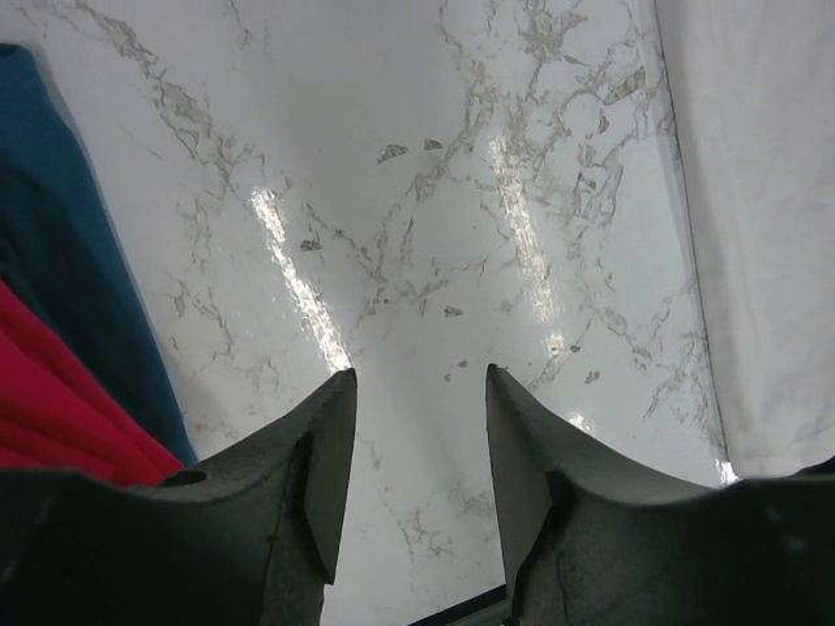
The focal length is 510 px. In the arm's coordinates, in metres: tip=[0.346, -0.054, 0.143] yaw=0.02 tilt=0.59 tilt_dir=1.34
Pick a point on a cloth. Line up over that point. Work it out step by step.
Cloth: pixel (61, 264)
Spot straight below the gripper: (382, 275)
Error right in the image ≈ -0.146 m
Error up in the image ≈ 0.017 m
Image right, in the arm's axes = (cos(yaw), sin(yaw)) = (cos(0.02), sin(0.02)) = (1.000, 0.020)
Image up, in the arm's axes = (-sin(yaw), cos(yaw)) = (-0.020, 1.000)
Move = error right × image right + error up × image up = -0.146 × (1.000, 0.020) + 0.017 × (-0.020, 1.000) = (-0.146, 0.014) m
Target = tip + move = (0.346, -0.054) + (-0.146, 0.014) = (0.200, -0.040) m
Distance to move = √((-0.146)² + 0.014²) = 0.147 m
Lined up before the move (within 0.02 m)? 0.147 ≥ 0.02, so no
